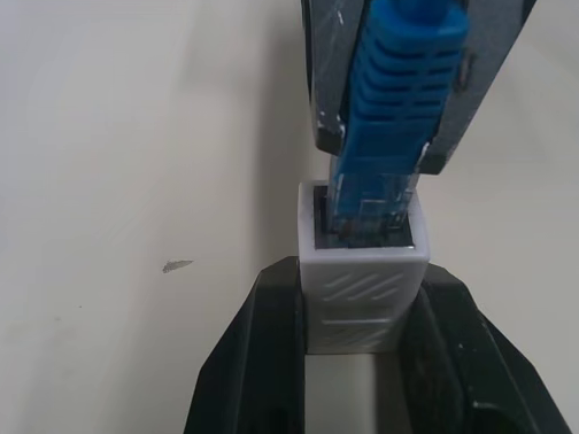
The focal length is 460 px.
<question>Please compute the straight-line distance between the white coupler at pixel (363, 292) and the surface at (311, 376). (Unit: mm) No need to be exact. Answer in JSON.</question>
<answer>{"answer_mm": 24}</answer>
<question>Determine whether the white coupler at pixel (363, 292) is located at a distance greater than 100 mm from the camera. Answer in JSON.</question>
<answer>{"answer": false}</answer>
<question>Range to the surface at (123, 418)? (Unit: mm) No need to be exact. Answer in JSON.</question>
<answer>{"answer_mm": 87}</answer>
